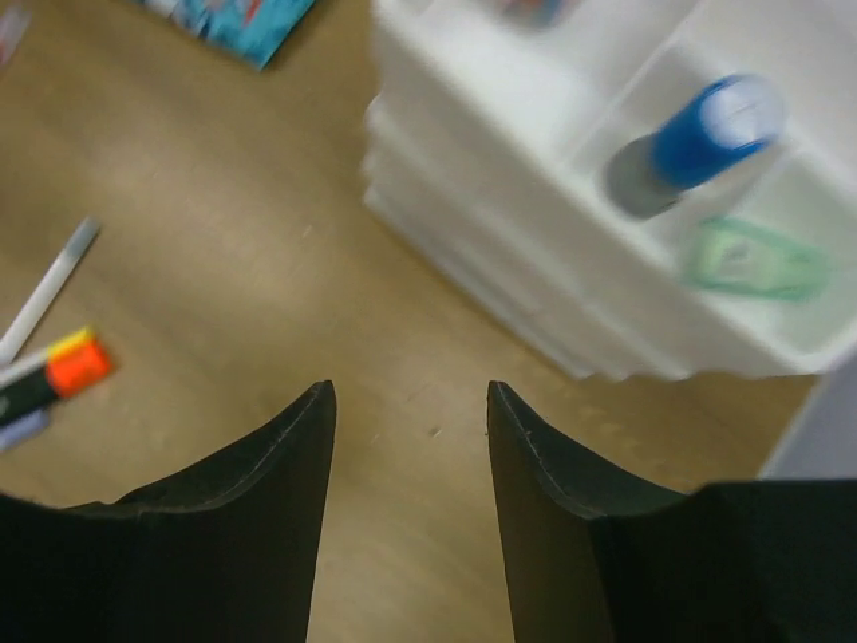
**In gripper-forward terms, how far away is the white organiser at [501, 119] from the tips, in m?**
0.115 m

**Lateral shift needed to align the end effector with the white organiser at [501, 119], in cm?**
right by 3.5 cm

